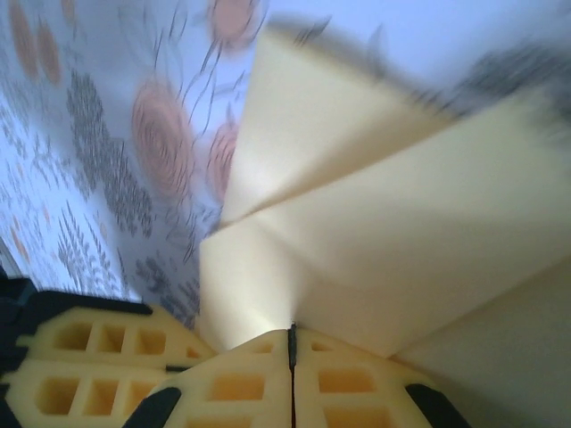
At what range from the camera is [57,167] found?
211mm

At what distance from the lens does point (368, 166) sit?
6.5 centimetres

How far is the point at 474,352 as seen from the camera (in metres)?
0.061

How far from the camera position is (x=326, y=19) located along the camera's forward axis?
6.4cm

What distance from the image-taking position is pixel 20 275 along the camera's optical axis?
48.6 centimetres

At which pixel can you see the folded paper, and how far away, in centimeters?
[384, 223], 6.6 centimeters

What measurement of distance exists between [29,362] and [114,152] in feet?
0.272

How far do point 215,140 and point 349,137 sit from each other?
0.044 meters

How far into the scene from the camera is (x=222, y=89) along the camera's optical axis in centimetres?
8.9

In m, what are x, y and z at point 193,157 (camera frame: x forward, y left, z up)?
(0.106, 0.029, 0.017)

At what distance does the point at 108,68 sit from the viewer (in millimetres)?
129

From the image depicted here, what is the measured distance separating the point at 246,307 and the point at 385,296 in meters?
0.049

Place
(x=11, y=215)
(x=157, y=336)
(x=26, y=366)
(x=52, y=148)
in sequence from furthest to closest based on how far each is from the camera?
(x=11, y=215)
(x=52, y=148)
(x=157, y=336)
(x=26, y=366)

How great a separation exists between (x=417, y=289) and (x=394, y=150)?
26mm

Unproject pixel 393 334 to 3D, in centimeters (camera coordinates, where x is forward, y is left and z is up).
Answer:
(7.1, -2.1, -2.5)

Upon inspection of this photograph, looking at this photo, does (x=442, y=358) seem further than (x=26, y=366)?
No

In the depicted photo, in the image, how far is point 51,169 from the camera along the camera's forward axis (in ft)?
0.738

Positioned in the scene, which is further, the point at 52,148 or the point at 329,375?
the point at 52,148
